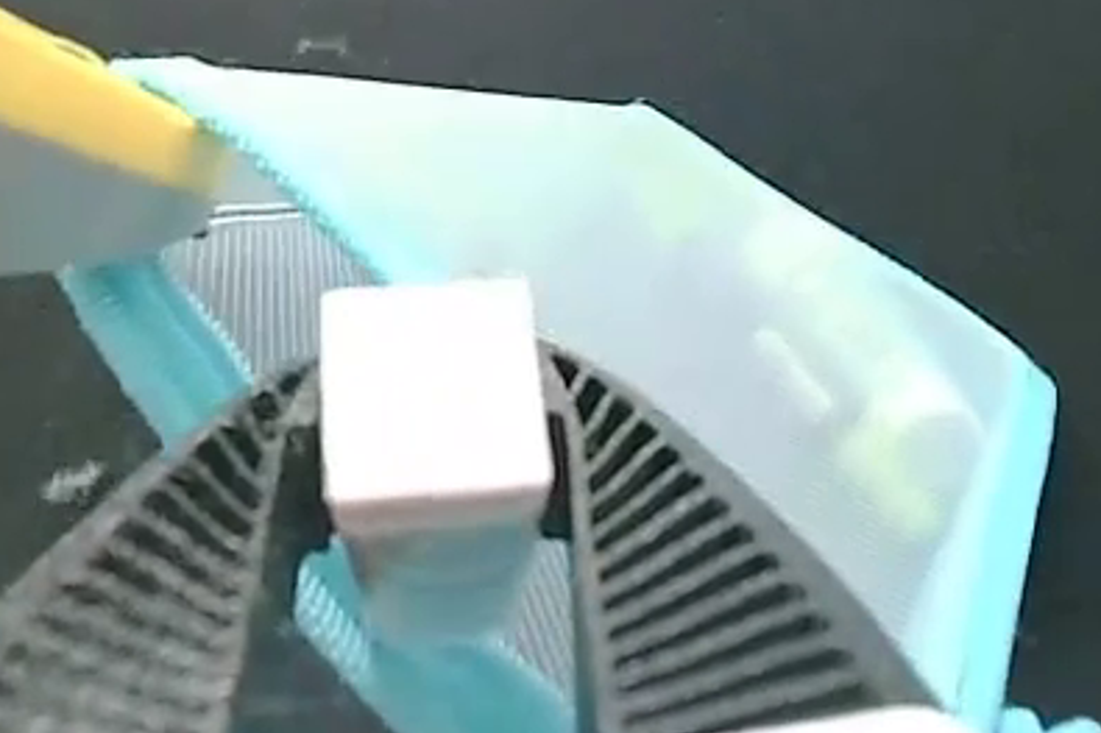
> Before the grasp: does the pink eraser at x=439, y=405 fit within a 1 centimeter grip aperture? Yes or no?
No.
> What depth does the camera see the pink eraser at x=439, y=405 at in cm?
11.6
